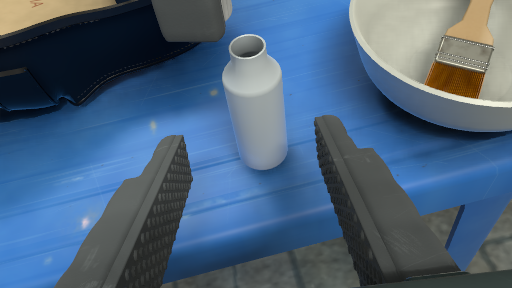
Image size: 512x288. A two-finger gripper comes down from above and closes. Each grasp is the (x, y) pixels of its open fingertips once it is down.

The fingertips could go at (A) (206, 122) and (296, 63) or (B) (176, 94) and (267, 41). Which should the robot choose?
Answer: A

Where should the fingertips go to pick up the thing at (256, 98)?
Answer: [[220, 75], [293, 113]]

